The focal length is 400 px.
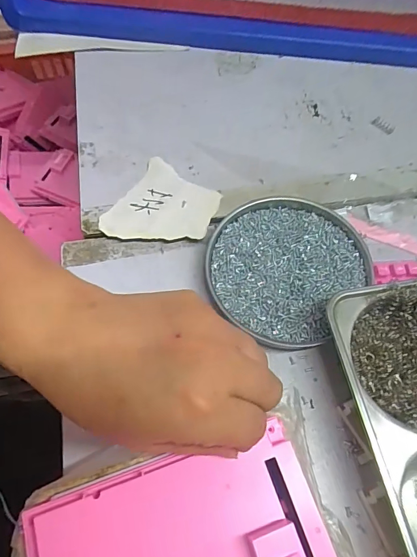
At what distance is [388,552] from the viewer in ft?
0.846

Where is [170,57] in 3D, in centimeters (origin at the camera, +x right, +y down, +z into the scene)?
(-4.6, -26.5, 47.6)

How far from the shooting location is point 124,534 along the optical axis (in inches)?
8.56

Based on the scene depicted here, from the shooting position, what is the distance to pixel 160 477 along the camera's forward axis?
9.01 inches

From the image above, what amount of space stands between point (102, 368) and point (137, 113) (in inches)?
13.50

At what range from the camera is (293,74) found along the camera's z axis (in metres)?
0.465

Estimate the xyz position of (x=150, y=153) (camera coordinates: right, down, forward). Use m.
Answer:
(-0.059, -0.128, 0.408)

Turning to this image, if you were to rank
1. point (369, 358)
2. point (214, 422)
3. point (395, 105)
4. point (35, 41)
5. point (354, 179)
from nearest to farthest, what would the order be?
point (214, 422), point (369, 358), point (354, 179), point (395, 105), point (35, 41)

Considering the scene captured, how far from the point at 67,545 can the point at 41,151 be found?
861mm

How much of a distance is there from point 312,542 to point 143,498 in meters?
0.097

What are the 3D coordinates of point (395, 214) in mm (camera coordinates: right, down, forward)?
(179, -61, 380)

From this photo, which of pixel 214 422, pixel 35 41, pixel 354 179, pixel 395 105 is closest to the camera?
pixel 214 422

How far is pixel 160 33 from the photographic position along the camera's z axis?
1.566 feet

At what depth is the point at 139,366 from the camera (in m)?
0.173

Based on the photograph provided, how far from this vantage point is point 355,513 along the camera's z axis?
274mm

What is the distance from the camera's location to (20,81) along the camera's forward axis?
97.8 cm

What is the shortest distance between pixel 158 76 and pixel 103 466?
1.342ft

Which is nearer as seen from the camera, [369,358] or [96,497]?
[96,497]

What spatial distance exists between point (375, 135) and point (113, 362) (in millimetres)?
380

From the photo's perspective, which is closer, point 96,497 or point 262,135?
point 96,497

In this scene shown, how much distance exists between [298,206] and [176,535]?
273mm

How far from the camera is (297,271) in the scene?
13.65 inches

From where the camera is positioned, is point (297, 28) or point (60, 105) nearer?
point (297, 28)
